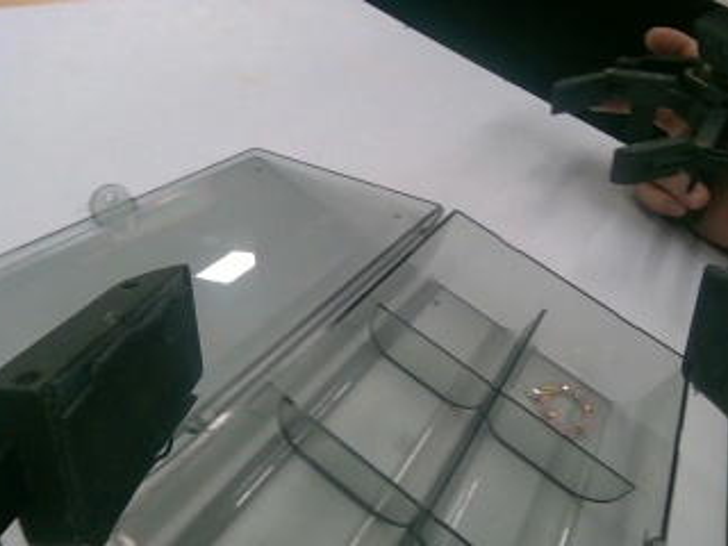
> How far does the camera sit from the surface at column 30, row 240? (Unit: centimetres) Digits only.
21.6
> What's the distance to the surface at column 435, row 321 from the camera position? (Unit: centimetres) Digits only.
24.2
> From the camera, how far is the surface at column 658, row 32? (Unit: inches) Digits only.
13.6
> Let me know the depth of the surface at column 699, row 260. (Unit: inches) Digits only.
13.9
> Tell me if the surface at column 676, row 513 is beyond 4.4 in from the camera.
Yes
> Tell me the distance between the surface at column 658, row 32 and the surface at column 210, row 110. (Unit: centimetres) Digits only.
32.1
